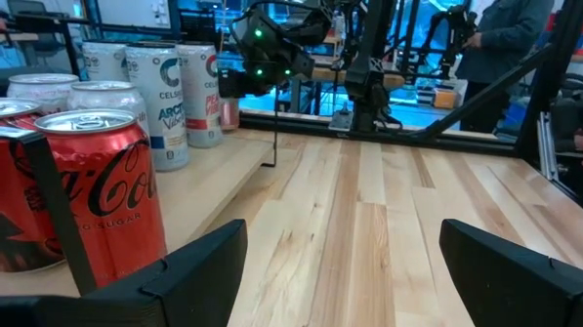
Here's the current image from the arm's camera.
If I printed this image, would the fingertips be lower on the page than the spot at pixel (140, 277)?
No.
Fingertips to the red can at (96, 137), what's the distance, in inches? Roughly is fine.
I estimate 7 in.
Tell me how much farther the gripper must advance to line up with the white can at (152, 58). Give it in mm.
Around 290 mm forward.
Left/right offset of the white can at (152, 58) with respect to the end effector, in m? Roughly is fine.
That's 0.20 m left.
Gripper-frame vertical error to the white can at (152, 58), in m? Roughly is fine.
You'd move 0.06 m up.
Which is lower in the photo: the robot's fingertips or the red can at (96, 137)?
The robot's fingertips are lower in the photo.
